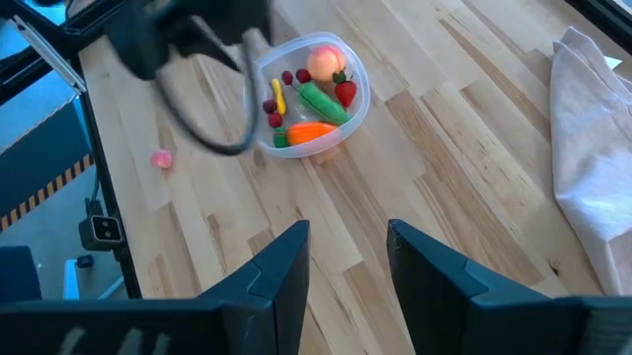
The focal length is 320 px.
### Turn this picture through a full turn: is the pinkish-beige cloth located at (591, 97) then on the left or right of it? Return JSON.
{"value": "right"}

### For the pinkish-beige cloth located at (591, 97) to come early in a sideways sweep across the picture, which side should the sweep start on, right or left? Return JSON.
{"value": "right"}

